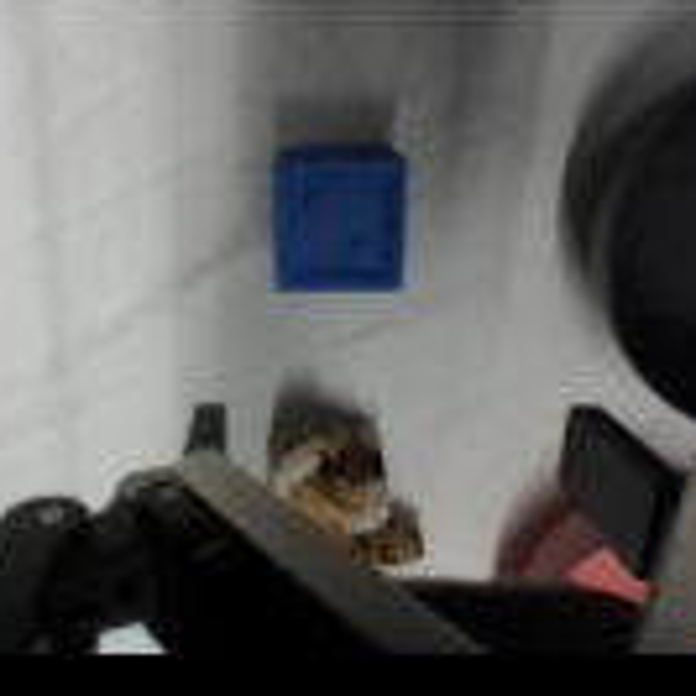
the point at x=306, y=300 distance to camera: 13 in
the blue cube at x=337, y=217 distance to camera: 11 in
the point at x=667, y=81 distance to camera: 12 in
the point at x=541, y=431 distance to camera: 15 in
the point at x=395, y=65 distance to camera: 12 in
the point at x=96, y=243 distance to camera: 12 in
